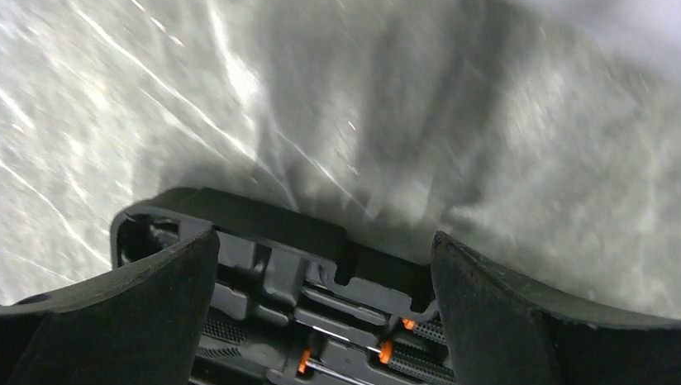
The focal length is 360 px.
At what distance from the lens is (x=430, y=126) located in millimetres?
140

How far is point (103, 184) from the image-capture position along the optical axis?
7.75 inches

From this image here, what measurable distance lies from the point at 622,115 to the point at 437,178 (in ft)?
0.218

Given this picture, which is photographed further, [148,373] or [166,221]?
[166,221]

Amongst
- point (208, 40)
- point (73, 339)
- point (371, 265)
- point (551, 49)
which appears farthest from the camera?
point (371, 265)

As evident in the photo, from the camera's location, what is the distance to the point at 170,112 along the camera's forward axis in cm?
16.3

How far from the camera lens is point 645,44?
111 mm

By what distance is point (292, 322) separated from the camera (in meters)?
0.180

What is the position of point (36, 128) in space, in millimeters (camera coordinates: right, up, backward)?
(-162, 34, -188)

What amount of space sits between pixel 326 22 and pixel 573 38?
0.083 m

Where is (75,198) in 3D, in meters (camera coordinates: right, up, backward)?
(-0.157, -0.004, -0.209)

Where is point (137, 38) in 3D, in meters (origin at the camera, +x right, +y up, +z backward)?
(-0.085, 0.065, -0.149)

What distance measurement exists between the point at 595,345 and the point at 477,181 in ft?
0.325

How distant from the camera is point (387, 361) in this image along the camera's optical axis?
175 millimetres

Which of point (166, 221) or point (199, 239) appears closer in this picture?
point (199, 239)

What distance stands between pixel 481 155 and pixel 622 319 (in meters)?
0.088

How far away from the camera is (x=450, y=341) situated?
121 millimetres

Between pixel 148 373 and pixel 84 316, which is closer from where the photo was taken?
pixel 84 316

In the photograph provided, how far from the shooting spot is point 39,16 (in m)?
0.154

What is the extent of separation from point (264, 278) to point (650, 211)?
0.533 feet

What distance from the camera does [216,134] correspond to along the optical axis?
6.45 inches

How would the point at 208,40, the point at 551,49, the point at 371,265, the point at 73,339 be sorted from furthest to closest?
the point at 371,265 > the point at 208,40 > the point at 551,49 > the point at 73,339

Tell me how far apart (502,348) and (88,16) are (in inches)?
7.62
